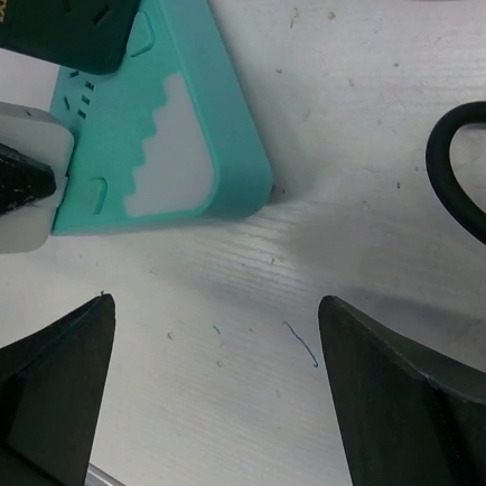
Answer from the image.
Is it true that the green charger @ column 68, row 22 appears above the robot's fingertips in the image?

Yep.

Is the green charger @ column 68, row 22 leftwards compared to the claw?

Yep.

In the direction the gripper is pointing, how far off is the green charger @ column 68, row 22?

Approx. 75 millimetres.

